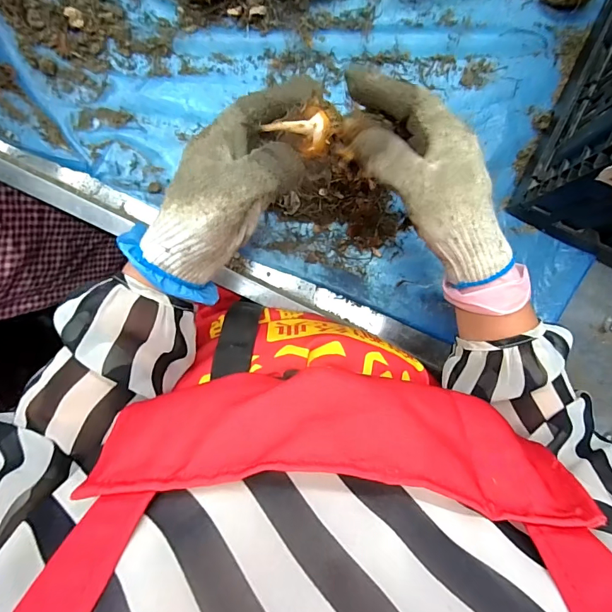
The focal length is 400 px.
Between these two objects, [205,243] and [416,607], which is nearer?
[416,607]

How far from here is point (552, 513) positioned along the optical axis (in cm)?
18.3

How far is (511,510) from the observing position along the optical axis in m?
0.18

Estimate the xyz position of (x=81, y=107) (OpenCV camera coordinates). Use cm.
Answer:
(-22.4, -20.4, 42.5)

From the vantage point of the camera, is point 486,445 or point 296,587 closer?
point 296,587

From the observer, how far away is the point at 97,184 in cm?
43.8

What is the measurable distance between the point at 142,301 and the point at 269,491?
164 mm

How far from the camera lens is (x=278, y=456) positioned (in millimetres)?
194

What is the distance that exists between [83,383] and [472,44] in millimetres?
493

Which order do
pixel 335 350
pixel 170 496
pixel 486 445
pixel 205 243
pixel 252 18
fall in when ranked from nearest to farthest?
pixel 170 496, pixel 486 445, pixel 205 243, pixel 335 350, pixel 252 18

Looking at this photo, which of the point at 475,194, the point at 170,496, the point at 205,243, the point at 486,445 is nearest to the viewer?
the point at 170,496

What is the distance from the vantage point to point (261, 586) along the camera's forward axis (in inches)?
6.52

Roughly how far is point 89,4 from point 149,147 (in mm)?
147

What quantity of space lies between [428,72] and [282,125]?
276 millimetres

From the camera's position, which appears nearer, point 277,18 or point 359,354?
point 359,354

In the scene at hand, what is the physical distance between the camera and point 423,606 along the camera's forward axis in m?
0.16

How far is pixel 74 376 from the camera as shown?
30.1cm

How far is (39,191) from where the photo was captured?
0.42 metres

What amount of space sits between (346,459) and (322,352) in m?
0.14

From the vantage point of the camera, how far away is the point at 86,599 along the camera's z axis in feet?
0.53

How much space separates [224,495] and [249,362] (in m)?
0.14

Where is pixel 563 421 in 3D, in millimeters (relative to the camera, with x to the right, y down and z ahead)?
(189, 83, 279)

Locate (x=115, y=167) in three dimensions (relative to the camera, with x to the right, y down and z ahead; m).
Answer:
(-0.193, -0.145, 0.432)
